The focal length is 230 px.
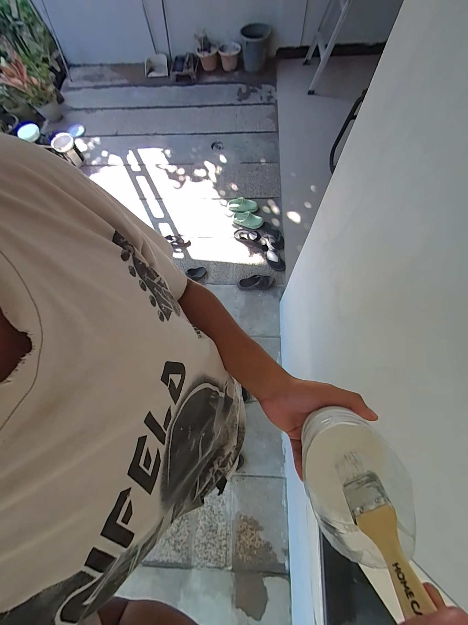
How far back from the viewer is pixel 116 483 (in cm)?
16.7

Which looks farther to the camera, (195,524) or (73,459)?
(195,524)

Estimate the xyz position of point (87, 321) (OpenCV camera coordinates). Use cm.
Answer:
(-10.7, 0.7, 16.7)

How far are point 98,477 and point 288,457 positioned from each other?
1.460 meters

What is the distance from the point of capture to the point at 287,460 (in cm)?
133.3

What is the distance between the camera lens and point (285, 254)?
1793 mm

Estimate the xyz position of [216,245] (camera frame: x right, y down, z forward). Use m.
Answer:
(-0.141, -0.545, 1.851)

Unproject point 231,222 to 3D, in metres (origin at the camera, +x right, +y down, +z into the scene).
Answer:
(-0.025, -0.757, 1.914)

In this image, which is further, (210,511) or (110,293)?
(210,511)

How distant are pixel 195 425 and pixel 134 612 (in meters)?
0.214

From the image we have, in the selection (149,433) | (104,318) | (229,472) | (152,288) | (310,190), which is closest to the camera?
(104,318)

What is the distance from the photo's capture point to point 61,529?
0.452 feet

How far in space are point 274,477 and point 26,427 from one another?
1.530 metres

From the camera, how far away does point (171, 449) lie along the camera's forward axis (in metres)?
0.223

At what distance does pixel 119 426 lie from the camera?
0.172m

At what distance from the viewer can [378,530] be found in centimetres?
16.8

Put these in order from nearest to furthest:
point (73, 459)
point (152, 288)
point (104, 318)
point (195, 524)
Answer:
point (73, 459), point (104, 318), point (152, 288), point (195, 524)

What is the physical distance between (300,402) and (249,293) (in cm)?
143.5

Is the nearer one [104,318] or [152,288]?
[104,318]

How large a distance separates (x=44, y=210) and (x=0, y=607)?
23.3cm

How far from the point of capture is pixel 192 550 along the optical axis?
122.1cm

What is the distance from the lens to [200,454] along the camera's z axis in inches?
10.98

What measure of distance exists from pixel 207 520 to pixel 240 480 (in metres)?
0.264
